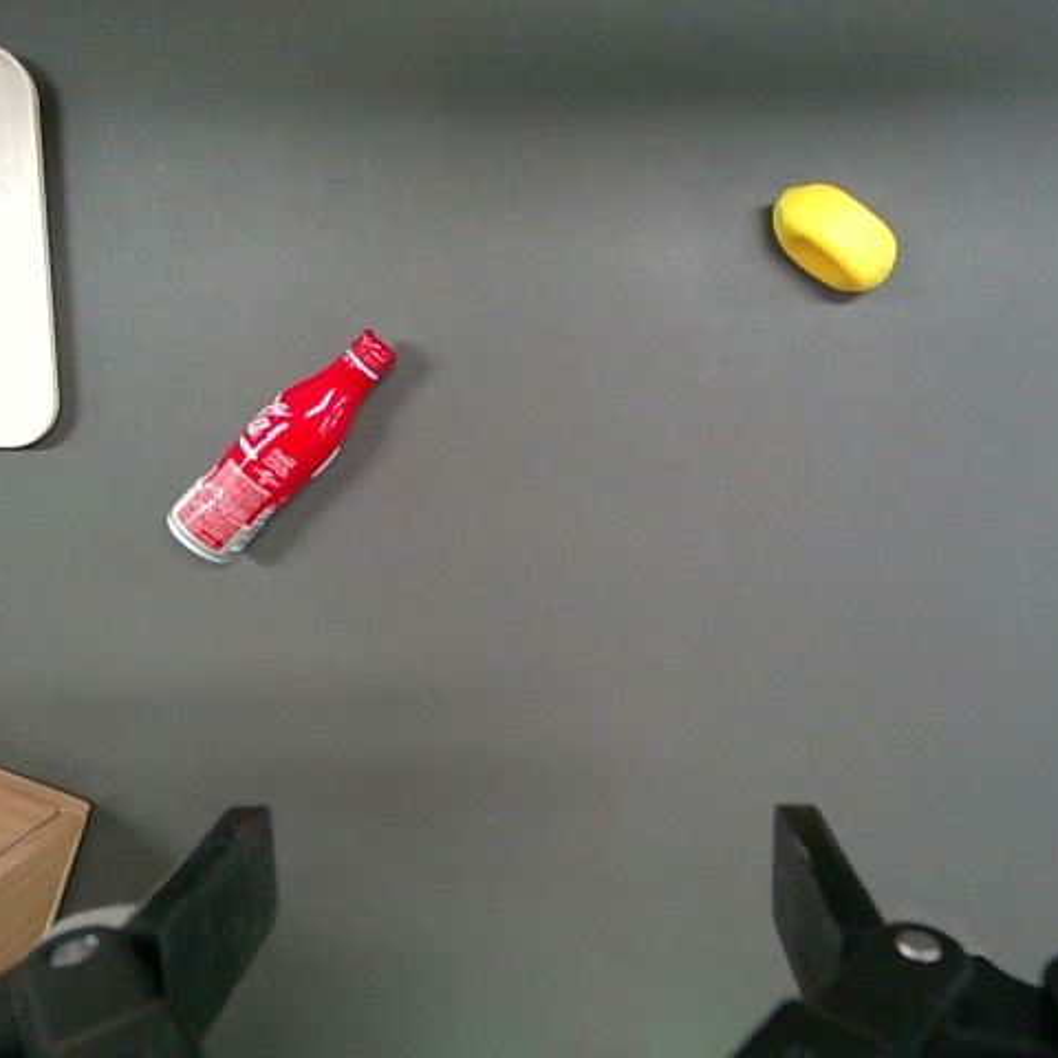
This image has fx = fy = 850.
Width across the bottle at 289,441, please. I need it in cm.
Maybe 5 cm.

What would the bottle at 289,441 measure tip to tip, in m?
About 0.19 m, I think.

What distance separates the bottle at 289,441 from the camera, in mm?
The camera is 543 mm from the bottle at 289,441.

